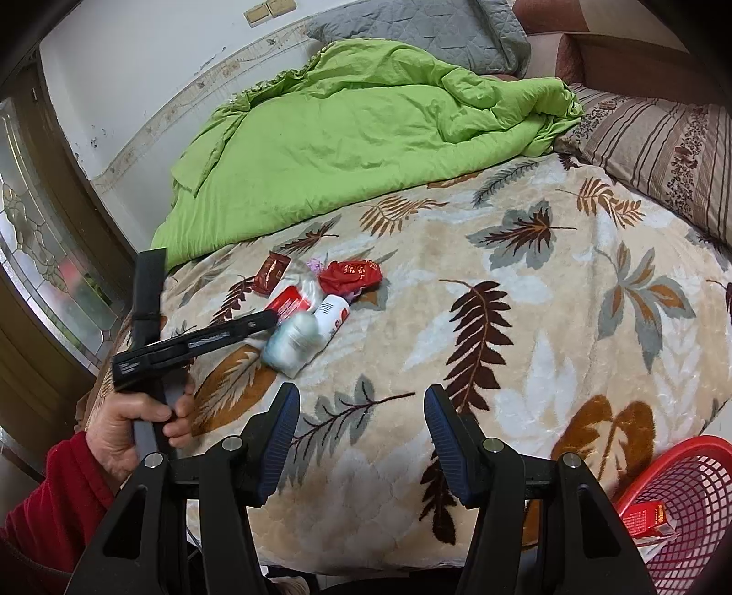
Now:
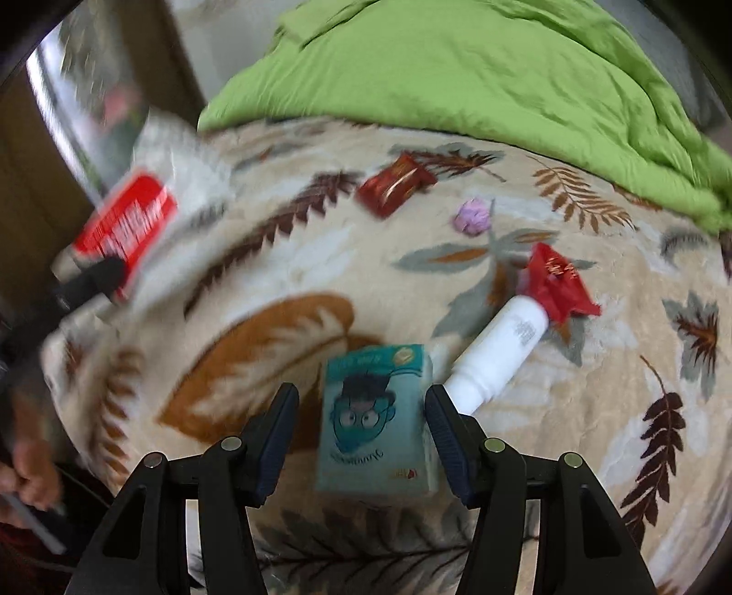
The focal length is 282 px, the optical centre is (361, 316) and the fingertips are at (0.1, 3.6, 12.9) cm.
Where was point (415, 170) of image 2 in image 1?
[276, 260]
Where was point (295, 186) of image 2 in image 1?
[221, 298]
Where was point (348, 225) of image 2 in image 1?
[253, 307]
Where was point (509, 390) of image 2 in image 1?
[339, 340]
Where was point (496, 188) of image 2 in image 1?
[331, 243]
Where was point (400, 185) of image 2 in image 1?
[271, 272]
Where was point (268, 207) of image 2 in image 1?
[209, 317]
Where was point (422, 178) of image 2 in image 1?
[283, 262]
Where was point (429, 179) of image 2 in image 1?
[287, 261]
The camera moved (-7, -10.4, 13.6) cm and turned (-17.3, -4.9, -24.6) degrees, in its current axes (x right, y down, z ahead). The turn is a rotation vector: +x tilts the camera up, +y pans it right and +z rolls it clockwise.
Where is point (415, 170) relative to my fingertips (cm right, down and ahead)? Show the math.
Match in image 1: (276, 260)
Lens distortion: too large to triangulate
Depth by eye ≈ 22.2 cm
Right of the camera ≈ 4.8 cm
Down from the camera ≈ -12.9 cm
From the fingertips = (right, down, depth) − fingertips = (4.8, -12.9, 22.2) − (0.1, 3.6, 12.9) = (4.7, -16.5, 9.3) cm
Between the fingers? no
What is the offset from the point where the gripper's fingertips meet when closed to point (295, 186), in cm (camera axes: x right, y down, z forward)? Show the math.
Match in image 1: (221, 298)
Lens distortion: too large to triangulate
Depth by eye ≈ 27.6 cm
Right of the camera ≈ -7.1 cm
Down from the camera ≈ -14.1 cm
From the fingertips = (right, down, depth) − fingertips = (-7.1, -14.1, 27.6) − (0.1, 3.6, 12.9) = (-7.2, -17.7, 14.7) cm
Between the fingers? no
